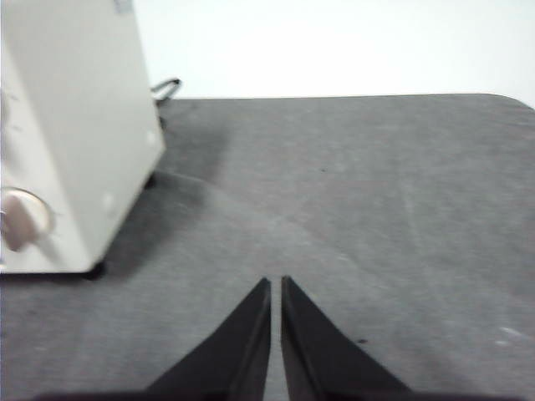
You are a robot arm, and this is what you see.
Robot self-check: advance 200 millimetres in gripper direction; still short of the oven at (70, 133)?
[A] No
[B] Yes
A
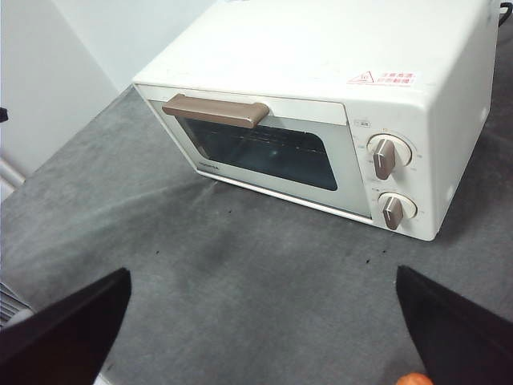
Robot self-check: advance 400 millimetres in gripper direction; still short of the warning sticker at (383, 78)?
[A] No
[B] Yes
A
